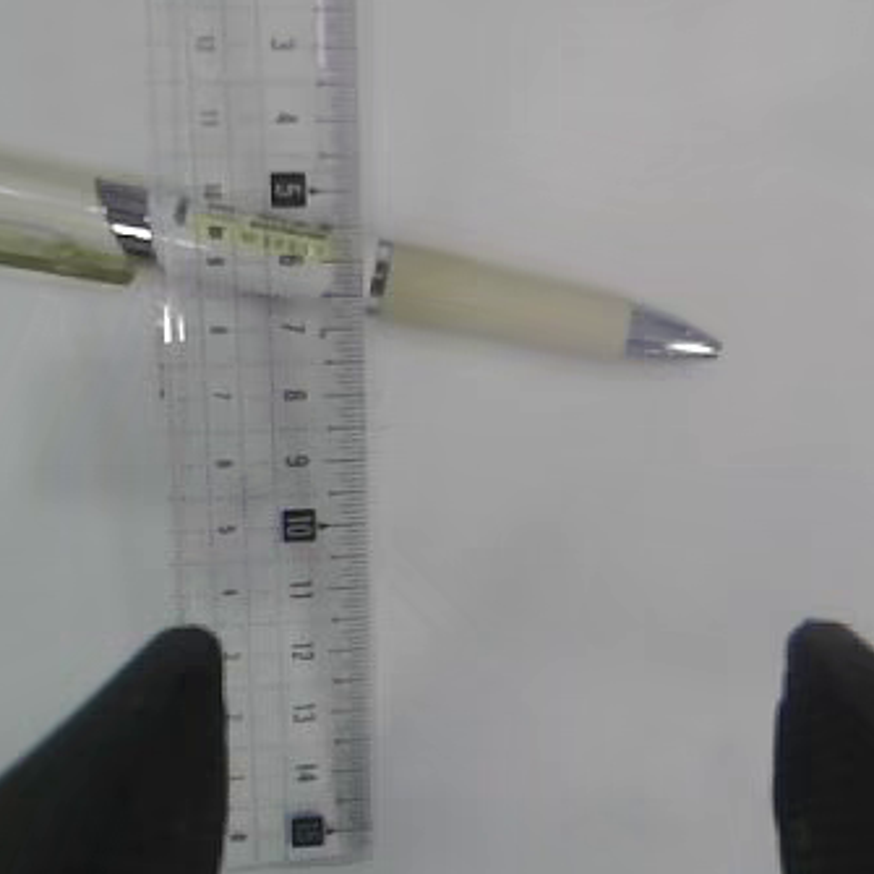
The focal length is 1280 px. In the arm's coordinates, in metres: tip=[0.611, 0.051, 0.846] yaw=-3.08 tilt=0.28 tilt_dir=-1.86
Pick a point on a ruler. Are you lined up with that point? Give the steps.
Ruler: at (254, 207)
Where the gripper would land: (446, 525)
Gap right in the picture ≈ -0.029 m
Gap up in the picture ≈ 0.050 m
Picture right, in the arm's axes = (cos(yaw), sin(yaw)) = (cos(-3.08), sin(-3.08)) = (-0.998, -0.062)
Picture up, in the arm's axes = (-sin(yaw), cos(yaw)) = (0.062, -0.998)
Move = gap right × picture right + gap up × picture up = -0.029 × (-0.998, -0.062) + 0.050 × (0.062, -0.998) = (0.032, -0.048) m
New position = tip + move = (0.611, 0.051) + (0.032, -0.048) = (0.643, 0.003) m
Distance to move = √(0.032² + (-0.048)²) = 0.058 m
Lined up (within 0.02 m)? 0.058 ≥ 0.02, so no
